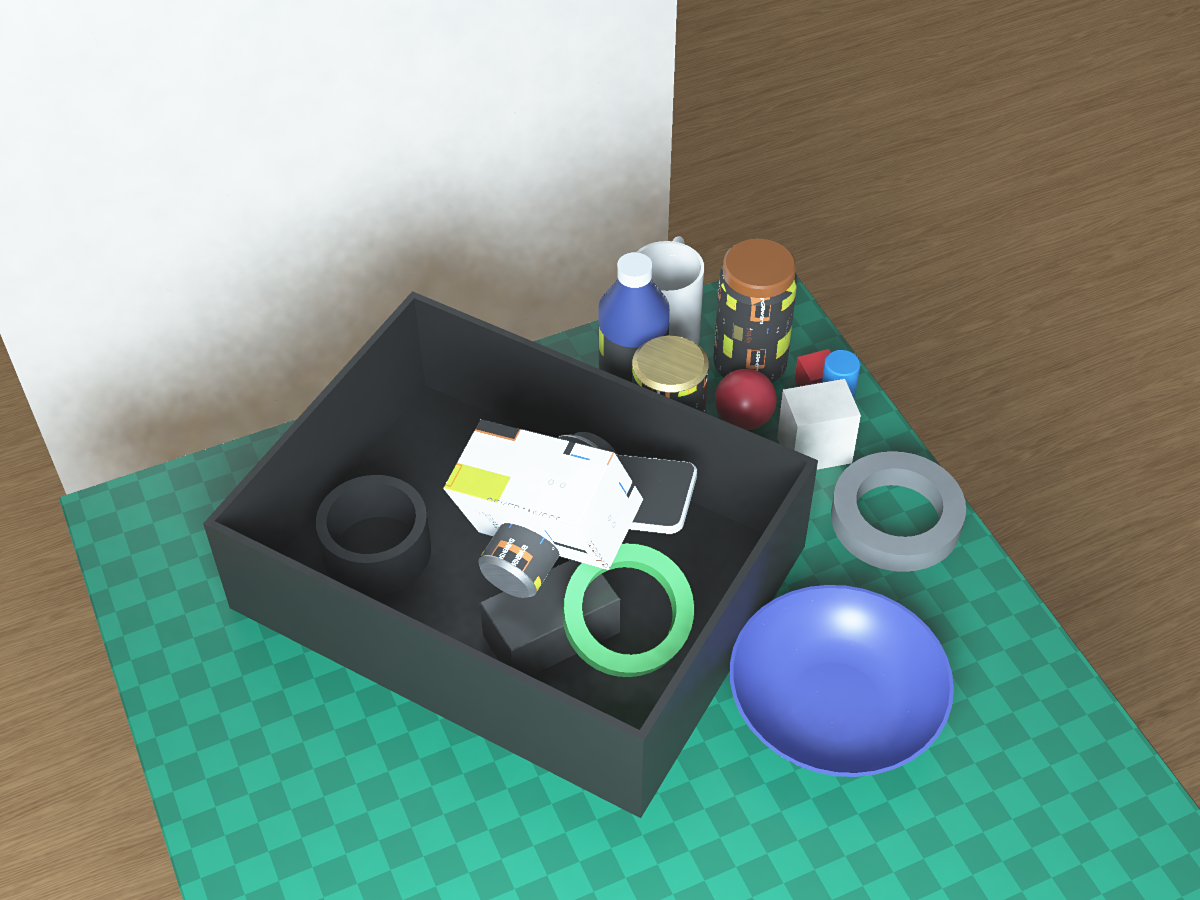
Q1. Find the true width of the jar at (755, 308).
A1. 0.2 feet

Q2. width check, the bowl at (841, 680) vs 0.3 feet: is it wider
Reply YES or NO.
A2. YES

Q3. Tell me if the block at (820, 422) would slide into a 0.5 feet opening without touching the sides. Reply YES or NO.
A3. YES

